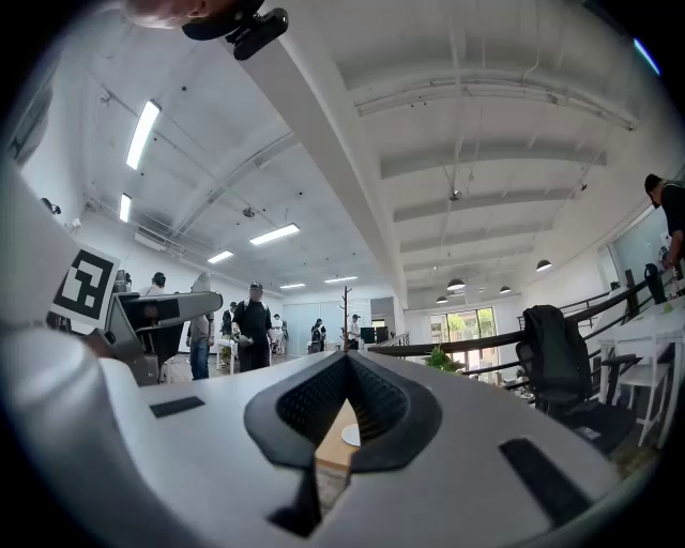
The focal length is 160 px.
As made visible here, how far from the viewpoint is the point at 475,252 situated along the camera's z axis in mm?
5029

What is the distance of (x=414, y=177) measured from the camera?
2.691 meters

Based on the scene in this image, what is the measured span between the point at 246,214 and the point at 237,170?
749 millimetres

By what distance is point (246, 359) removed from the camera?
214.5 centimetres

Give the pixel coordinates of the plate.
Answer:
[352, 436]

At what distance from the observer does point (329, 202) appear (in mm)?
3311

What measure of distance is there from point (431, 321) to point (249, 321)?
20.872ft

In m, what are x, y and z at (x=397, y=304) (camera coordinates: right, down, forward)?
(2.049, 1.254, 6.082)

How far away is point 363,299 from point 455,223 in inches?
166.18

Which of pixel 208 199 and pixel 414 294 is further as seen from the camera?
pixel 414 294

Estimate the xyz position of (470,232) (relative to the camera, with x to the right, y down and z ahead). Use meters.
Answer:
(3.890, -1.233, 4.220)

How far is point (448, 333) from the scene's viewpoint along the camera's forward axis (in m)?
5.607

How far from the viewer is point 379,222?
5.730 ft

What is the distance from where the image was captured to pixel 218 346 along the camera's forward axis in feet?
10.416

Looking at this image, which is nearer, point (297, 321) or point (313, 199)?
point (313, 199)

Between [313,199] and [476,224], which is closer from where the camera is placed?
[313,199]

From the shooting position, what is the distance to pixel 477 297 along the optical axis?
19.368ft

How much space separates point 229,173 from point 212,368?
4.315 metres
